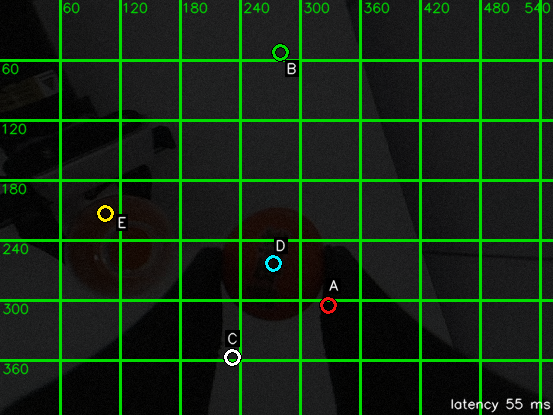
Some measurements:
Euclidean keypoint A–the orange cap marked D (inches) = 0.7
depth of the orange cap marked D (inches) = 4.4
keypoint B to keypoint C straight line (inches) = 13.6
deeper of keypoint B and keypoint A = keypoint B
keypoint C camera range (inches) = 17.7
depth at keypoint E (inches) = 9.3
